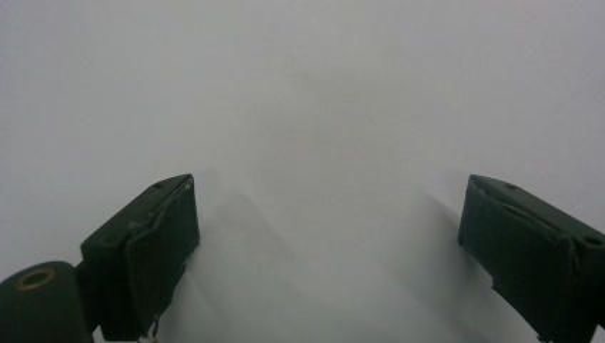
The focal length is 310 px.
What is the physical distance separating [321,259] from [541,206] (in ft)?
0.19

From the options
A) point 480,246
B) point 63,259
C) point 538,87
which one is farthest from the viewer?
point 538,87

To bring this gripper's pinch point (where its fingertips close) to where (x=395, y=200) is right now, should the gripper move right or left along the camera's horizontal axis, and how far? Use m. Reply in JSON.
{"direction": "right", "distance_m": 0.024}

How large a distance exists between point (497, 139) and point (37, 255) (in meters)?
0.17

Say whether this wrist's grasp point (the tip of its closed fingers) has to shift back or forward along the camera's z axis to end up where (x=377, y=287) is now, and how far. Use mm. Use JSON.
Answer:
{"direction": "back", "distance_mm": 19}

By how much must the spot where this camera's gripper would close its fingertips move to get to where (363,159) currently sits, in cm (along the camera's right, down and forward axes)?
(1.4, -1.1, 0.2)

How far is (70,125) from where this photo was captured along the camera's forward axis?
4.78 inches

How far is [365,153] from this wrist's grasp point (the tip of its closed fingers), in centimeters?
2.0

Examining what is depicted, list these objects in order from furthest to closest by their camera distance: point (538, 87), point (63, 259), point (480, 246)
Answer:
point (538, 87), point (63, 259), point (480, 246)

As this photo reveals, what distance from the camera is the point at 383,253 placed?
9.8 cm

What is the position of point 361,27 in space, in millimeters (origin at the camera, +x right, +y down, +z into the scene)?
(29, -70, 150)

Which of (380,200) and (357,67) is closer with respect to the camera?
(380,200)

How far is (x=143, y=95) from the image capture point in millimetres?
129

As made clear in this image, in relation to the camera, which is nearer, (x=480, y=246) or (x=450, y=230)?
(x=480, y=246)

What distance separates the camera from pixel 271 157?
11.5cm

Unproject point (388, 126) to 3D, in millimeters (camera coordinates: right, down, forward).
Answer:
(34, -18, 122)

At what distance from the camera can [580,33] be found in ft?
0.49

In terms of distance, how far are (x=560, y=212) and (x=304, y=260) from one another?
65 mm

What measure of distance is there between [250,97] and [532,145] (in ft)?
0.37

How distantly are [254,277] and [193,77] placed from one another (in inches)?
3.50

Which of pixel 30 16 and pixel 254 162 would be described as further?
pixel 30 16

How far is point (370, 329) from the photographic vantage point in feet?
0.29

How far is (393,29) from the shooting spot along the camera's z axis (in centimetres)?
15.0

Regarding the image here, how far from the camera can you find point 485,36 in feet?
0.49

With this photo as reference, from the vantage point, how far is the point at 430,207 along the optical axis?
0.347 feet

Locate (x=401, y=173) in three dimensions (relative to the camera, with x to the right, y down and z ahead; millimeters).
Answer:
(36, 1, 112)

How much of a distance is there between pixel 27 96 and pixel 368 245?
0.489 ft
